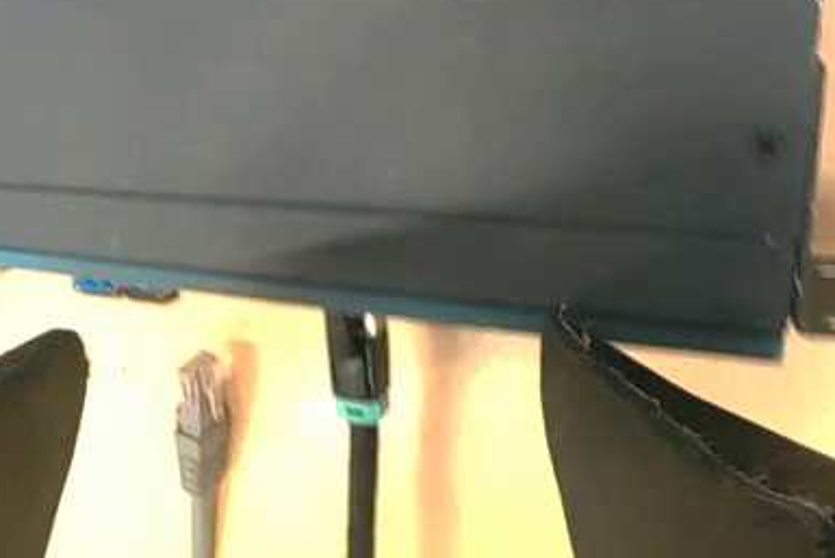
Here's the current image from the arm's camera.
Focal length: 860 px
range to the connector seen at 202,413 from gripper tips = 0.090 meters
